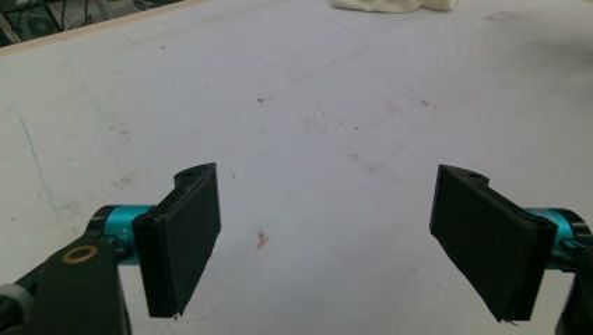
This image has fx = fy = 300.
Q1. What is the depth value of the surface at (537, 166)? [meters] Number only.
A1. 0.219

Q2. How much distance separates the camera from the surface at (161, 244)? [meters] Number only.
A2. 0.069

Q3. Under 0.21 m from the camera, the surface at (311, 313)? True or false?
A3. true

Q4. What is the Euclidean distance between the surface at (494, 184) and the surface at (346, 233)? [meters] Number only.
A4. 0.113

